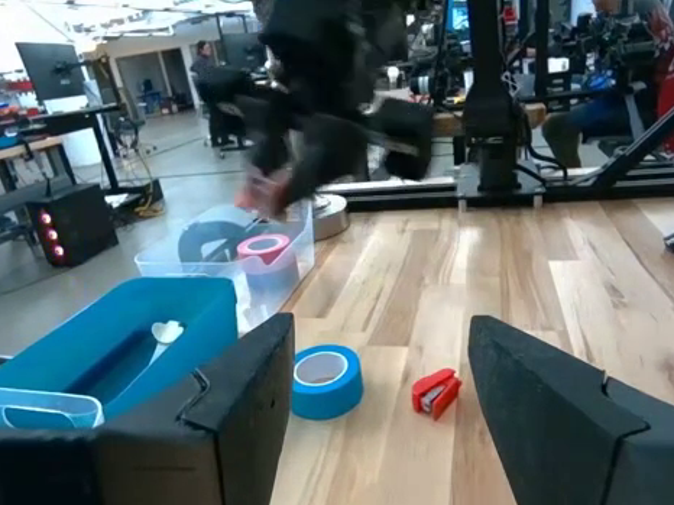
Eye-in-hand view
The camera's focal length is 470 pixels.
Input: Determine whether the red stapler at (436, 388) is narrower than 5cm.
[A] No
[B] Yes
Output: [B]
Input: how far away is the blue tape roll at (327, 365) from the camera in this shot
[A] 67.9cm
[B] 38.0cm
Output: [B]
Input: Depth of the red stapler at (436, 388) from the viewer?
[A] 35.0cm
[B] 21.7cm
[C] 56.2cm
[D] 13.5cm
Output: [A]
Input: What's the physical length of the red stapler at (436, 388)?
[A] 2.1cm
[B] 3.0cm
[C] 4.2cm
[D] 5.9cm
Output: [C]
